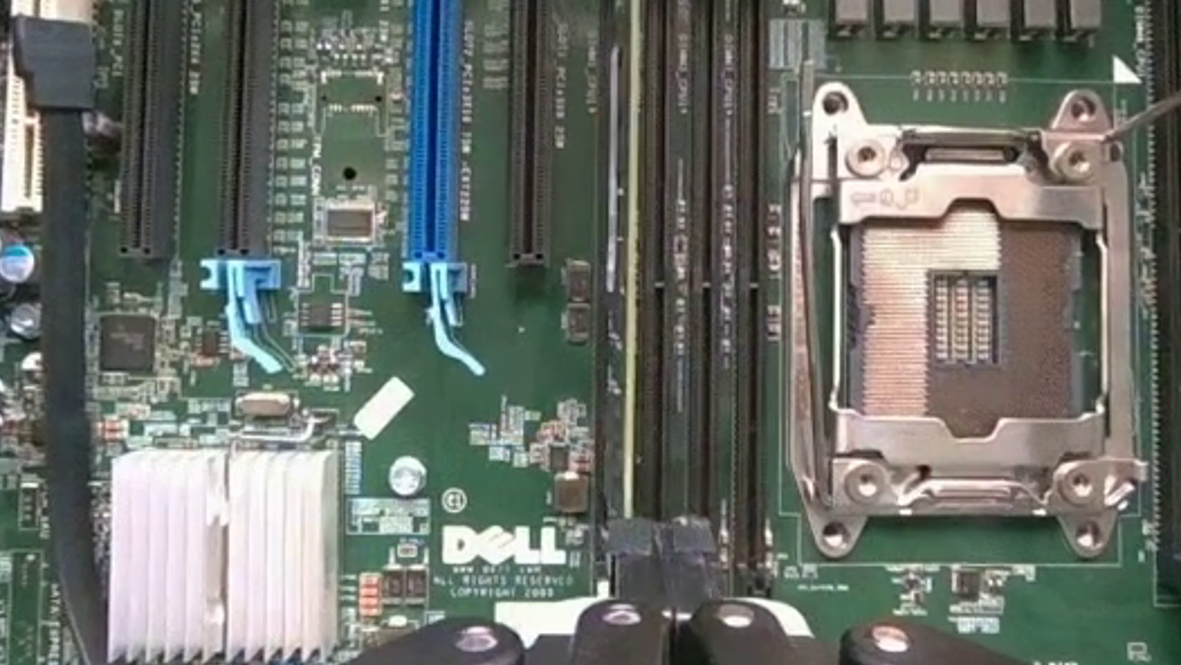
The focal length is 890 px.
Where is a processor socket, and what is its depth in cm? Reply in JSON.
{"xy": [964, 261], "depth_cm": 19.3}
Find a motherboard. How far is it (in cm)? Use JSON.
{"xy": [477, 138], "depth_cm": 19.6}
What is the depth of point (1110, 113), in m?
0.199
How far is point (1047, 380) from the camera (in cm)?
19.3
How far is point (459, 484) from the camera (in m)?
0.192
